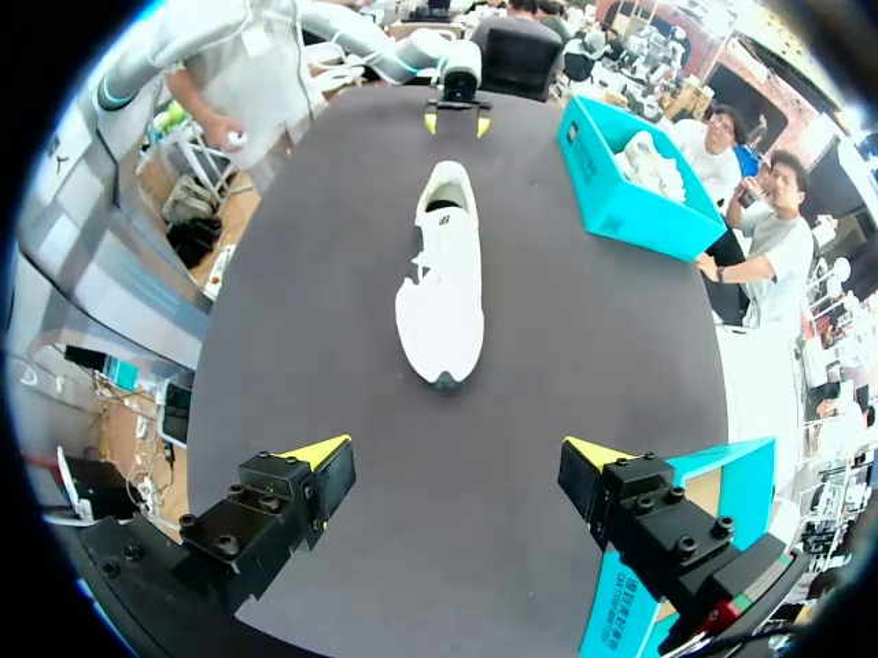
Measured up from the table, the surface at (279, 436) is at zero centimetres.
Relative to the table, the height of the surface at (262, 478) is twenty-eight centimetres.
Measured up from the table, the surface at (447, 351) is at six centimetres.
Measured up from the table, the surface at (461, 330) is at six centimetres.
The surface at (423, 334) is six centimetres above the table.
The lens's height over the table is thirty-six centimetres.
